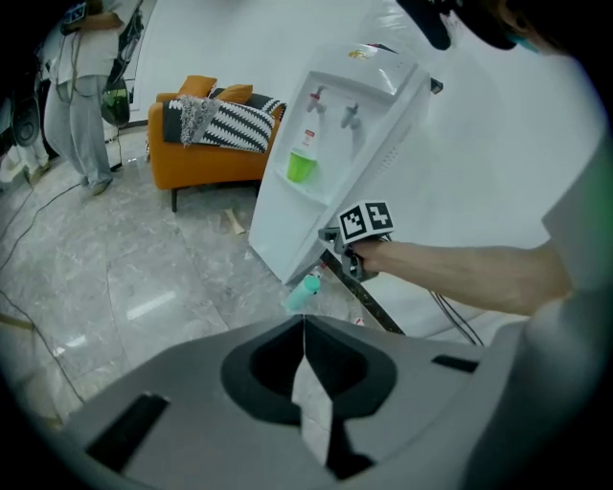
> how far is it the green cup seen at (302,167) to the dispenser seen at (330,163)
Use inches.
3.1 in
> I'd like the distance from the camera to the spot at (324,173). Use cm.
37.5 cm
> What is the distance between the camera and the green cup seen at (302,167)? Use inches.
13.7 in
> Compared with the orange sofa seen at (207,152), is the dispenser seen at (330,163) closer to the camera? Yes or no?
yes
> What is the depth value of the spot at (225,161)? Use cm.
63.5 cm
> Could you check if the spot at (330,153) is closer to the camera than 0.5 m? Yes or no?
yes
